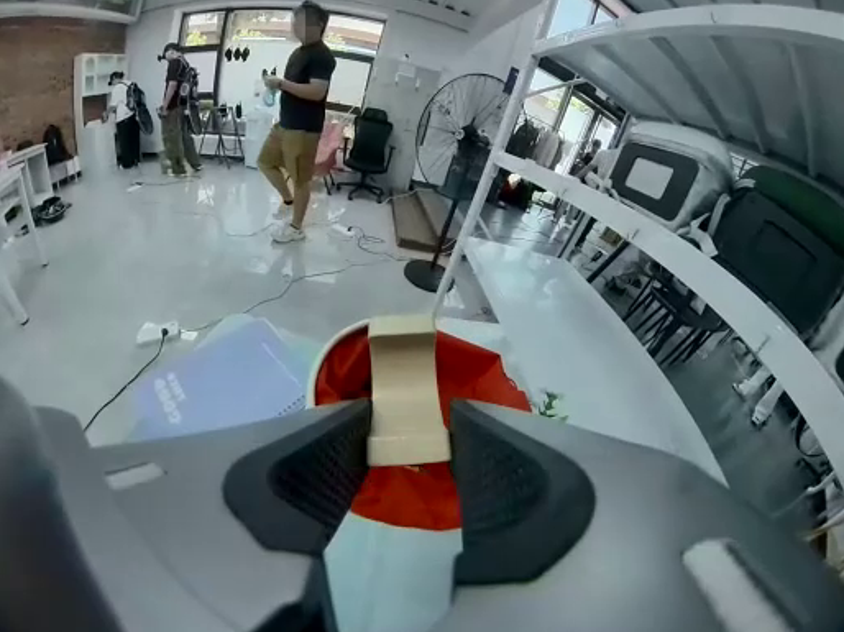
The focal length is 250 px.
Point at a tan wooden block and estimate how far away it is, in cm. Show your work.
Location: (404, 389)
Edge pixels: (371, 389), (437, 389)
Apparent size = 437 - 371 = 66 px
True size ~ 2.8 cm
Distance = focal length * true size / apparent size = 250 * 2.8 / 66 = 10.6 cm
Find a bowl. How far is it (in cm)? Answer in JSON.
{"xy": [490, 376], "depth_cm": 21.0}
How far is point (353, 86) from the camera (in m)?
3.27
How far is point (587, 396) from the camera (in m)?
0.48
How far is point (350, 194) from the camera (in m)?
3.00
